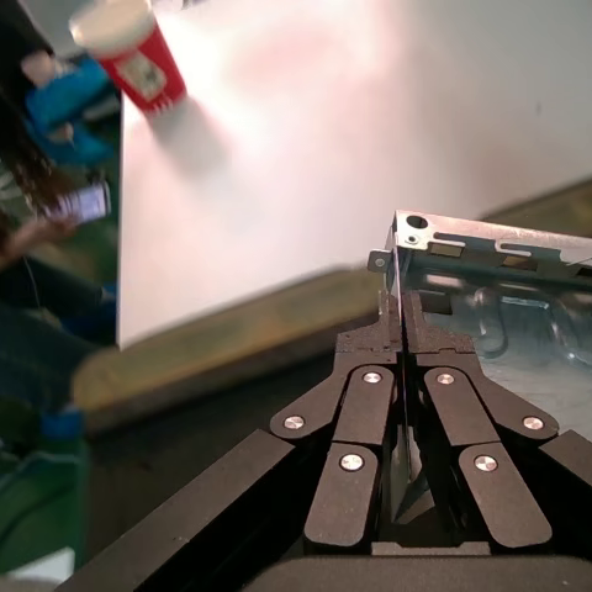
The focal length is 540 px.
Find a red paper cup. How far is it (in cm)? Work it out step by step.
Pixel: (115, 27)
Edge pixels: (103, 67), (164, 40)
Size in pixels = √((164 − 103)² + (67 − 40)²) = 67 px
Actual size ≈ 7.5 cm
Depth = focal length × actual size / size in pixels = 540 × 7.5 / 67 = 60.4 cm
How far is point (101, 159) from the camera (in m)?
2.360
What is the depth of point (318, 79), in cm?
61.3
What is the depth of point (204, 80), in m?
0.676
